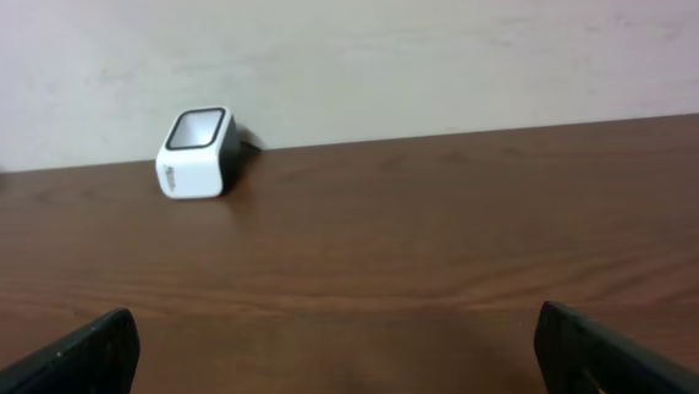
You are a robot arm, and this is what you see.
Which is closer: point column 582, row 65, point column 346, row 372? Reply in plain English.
Point column 346, row 372 is the nearer one.
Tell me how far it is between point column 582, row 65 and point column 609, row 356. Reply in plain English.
roughly 22.2 inches
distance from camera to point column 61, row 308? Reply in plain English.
I'd estimate 14.0 inches.
